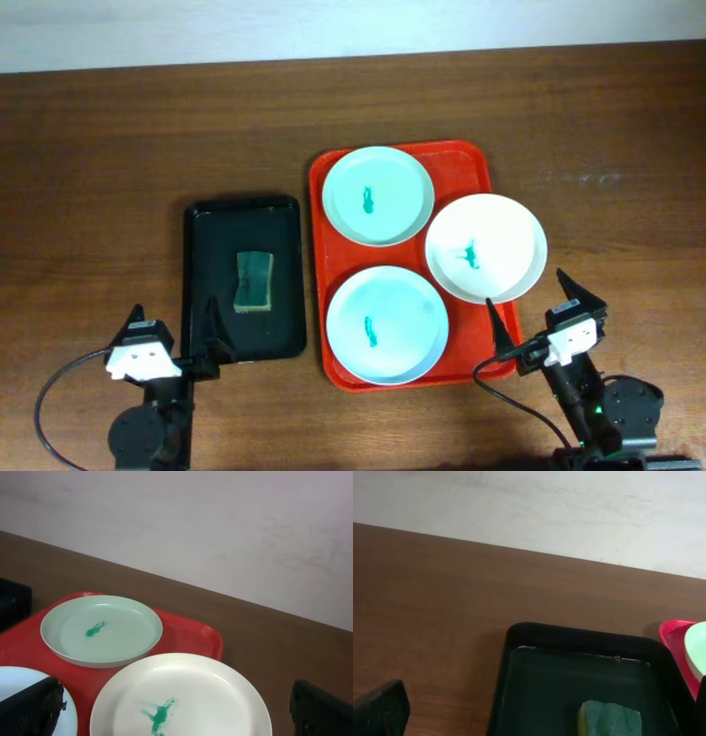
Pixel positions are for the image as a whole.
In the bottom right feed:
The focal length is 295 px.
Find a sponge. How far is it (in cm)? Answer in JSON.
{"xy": [613, 725], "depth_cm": 25.8}
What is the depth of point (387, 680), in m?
0.288
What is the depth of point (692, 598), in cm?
55.4
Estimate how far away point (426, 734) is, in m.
0.248
